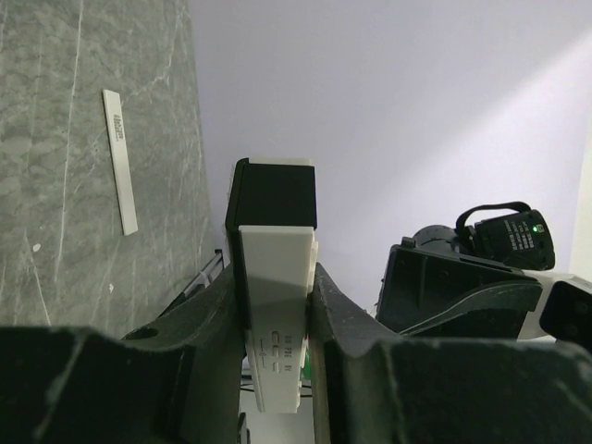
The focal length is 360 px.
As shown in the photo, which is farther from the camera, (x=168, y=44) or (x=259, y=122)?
(x=259, y=122)

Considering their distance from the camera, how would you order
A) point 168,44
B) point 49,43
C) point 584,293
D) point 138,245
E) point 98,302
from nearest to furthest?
1. point 584,293
2. point 49,43
3. point 98,302
4. point 138,245
5. point 168,44

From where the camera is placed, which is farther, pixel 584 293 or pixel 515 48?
pixel 515 48

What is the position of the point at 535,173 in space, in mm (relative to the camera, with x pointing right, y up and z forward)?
(527, 112, 786)

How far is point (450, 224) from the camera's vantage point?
31.77 inches

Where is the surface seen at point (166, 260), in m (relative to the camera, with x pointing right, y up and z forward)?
(-0.179, -0.050, 0.503)

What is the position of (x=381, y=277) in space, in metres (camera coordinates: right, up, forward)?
(0.198, -0.122, 0.825)

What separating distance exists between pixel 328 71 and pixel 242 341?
72.9 cm

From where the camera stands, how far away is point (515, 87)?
755 mm

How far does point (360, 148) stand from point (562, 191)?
0.462m

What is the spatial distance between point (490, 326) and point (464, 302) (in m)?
0.048

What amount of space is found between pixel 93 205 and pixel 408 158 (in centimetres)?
63.4

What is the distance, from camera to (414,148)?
778 millimetres

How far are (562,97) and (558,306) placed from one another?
715 mm

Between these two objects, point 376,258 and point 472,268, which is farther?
point 376,258

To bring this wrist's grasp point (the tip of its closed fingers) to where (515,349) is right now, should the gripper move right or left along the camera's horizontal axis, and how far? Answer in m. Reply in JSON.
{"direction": "right", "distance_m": 0.027}

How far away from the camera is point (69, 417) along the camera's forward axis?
0.035 meters

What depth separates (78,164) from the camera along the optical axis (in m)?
0.316

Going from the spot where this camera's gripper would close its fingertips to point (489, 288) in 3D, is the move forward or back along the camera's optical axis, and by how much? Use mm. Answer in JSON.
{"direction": "forward", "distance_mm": 84}

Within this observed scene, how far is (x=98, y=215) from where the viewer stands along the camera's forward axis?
1.123 ft

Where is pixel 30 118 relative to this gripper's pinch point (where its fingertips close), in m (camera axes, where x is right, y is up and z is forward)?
(-0.188, 0.095, 0.114)

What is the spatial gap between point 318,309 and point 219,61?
76.9cm

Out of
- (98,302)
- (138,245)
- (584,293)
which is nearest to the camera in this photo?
(584,293)

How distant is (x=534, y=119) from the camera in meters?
0.767

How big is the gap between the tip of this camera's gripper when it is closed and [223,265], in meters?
0.712

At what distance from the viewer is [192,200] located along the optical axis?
653mm

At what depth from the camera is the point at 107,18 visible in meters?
0.384
